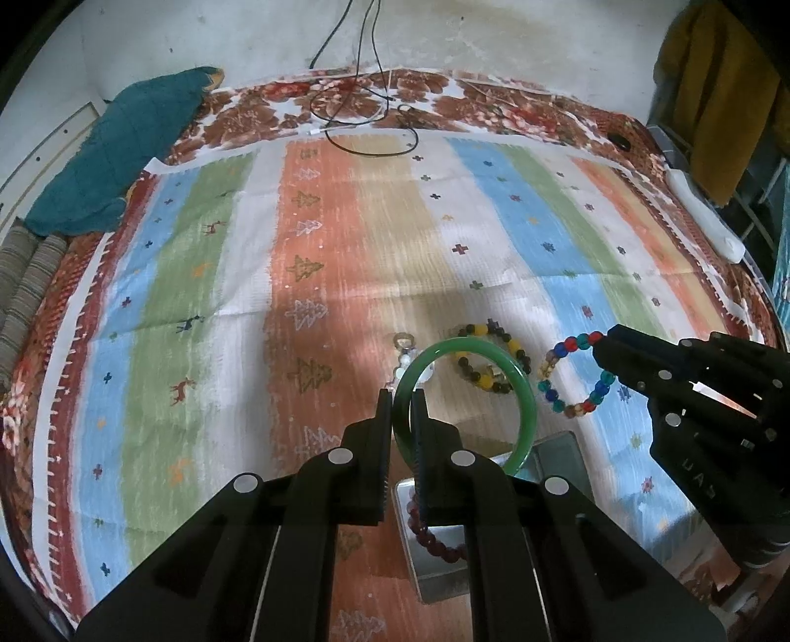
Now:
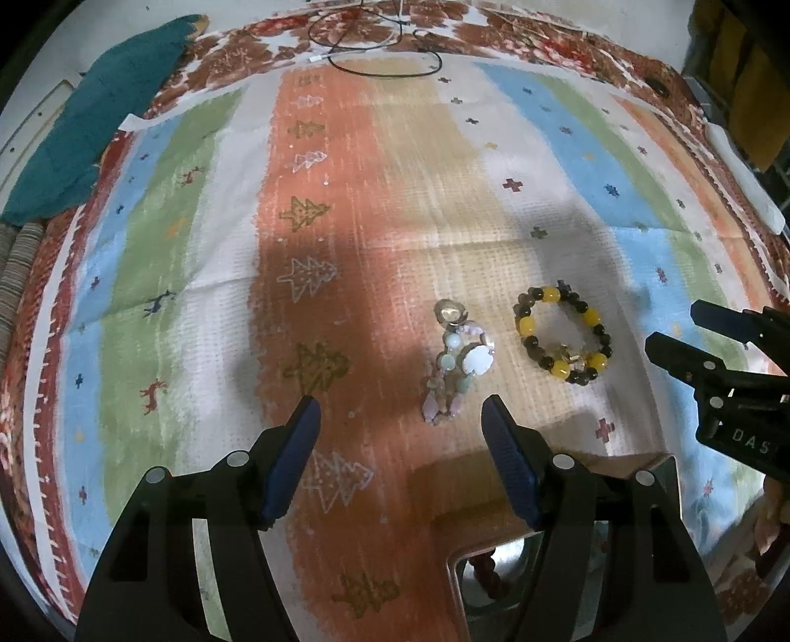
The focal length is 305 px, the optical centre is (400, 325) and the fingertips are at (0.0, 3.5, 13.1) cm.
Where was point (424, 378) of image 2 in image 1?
[383, 384]
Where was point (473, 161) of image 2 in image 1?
[431, 231]
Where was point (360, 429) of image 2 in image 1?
[338, 414]
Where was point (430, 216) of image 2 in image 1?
[394, 273]
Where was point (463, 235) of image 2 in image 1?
[417, 287]
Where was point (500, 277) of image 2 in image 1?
[443, 318]
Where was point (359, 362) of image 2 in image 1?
[339, 372]
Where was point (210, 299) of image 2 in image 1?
[234, 324]
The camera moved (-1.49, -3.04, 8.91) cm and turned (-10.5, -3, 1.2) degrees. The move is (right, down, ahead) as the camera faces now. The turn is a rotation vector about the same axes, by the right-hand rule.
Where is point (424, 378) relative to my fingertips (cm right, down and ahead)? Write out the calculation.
Same point in image 1: (383, 384)
Lens distortion: small
Corrected for the turn = (383, 384) rotated by (10.5, 3, -1.2) degrees = (400, 328)
Shift in y = 328 - 378 = -50 px
Pixels from centre = 328 - 325 = 3 px
Depth = (focal length × move down - pixels from centre × move ahead) / shift = (305 × (-3.04) - 3 × 8.91) / (-50) = (-927.2 - 26.73) / (-50) = -953.93 / (-50) = 19.1 cm
Right of the camera = (x - centre x) × depth / focal length = (424 - 400) × 19.1 / 305 = 1.5 cm
Down from the camera = (y - centre y) × depth / focal length = (378 - 325) × 19.1 / 305 = 3.3 cm
From the fingertips = (right, down, depth) - fingertips = (1.5, 3.3, 19.1) - (0.0, 3.5, 13.1) = (1.5, -0.2, 6.0) cm
Is that point where the fingertips would close? no
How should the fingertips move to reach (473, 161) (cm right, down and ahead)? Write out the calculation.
Same point in image 1: (431, 231)
Lens distortion: too large to triangulate
Estimated depth ≈ 25.9 cm
Right of the camera ≈ 7.1 cm
Down from the camera ≈ -15.9 cm
From the fingertips = (right, down, depth) - fingertips = (7.1, -15.9, 25.9) - (0.0, 3.5, 13.1) = (7.1, -19.4, 12.8) cm
Is that point where the fingertips would close? no
